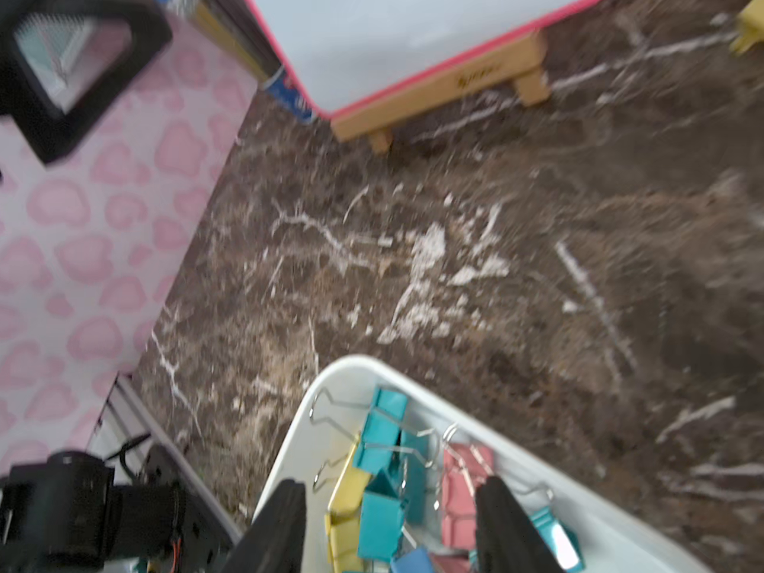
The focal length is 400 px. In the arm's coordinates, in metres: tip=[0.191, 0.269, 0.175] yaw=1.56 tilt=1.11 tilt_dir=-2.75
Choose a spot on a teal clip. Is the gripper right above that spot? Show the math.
Teal clip: at (389, 403)
Spot straight below the gripper: (580, 510)
Gap right in the picture ≈ -0.105 m
Gap up in the picture ≈ 0.060 m
Picture right, in the arm's axes = (cos(yaw), sin(yaw)) = (cos(1.56), sin(1.56)) = (0.011, 1.000)
Picture up, in the arm's axes = (-sin(yaw), cos(yaw)) = (-1.000, 0.011)
Move = gap right × picture right + gap up × picture up = -0.105 × (0.011, 1.000) + 0.060 × (-1.000, 0.011) = (-0.061, -0.104) m
New position = tip + move = (0.191, 0.269) + (-0.061, -0.104) = (0.130, 0.165) m
Length of the move = √((-0.061)² + (-0.104)²) = 0.121 m
Lined up (within 0.02 m)? 0.121 ≥ 0.02, so no
